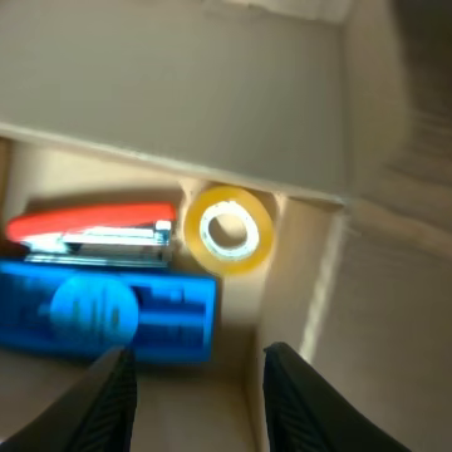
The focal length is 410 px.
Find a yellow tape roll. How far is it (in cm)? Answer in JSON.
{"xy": [224, 200], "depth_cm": 25.3}
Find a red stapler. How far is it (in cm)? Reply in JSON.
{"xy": [113, 234], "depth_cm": 25.5}
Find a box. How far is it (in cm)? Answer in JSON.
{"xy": [84, 101], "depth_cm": 18.1}
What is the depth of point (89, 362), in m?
0.26
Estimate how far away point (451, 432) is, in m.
0.28
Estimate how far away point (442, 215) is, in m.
0.27
